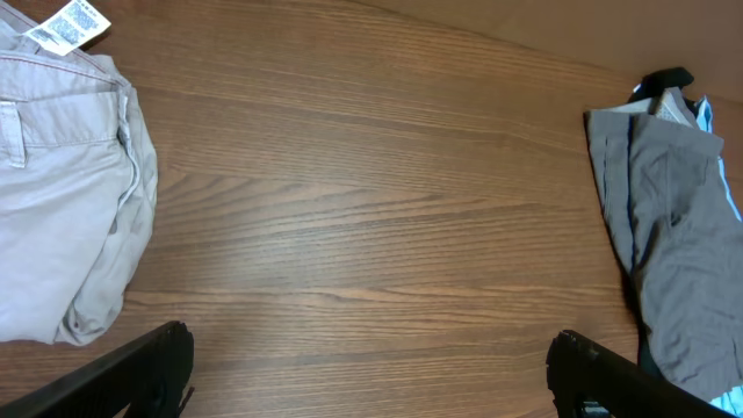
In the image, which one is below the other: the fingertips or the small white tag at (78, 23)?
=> The fingertips appear below the small white tag at (78, 23) in the image.
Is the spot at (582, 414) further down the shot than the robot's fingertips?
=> Yes.
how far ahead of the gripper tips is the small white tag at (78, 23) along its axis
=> 33.6 cm in the pointing direction.
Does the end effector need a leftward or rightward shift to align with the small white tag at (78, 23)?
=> Left for the small white tag at (78, 23).
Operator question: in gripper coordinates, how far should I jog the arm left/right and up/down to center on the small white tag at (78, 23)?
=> You'd move 28.8 cm left and 7.5 cm up.
